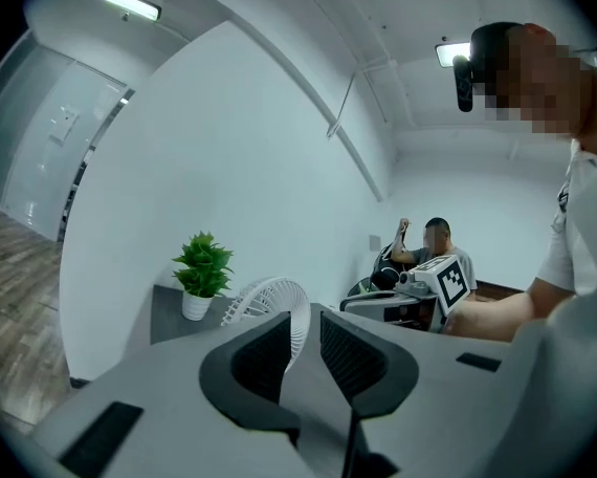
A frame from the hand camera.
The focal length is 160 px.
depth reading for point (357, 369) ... 0.065 meters
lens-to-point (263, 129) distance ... 0.738 meters
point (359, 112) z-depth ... 1.243 meters
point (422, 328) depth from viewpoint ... 0.169 meters
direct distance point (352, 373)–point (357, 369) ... 0.007 meters
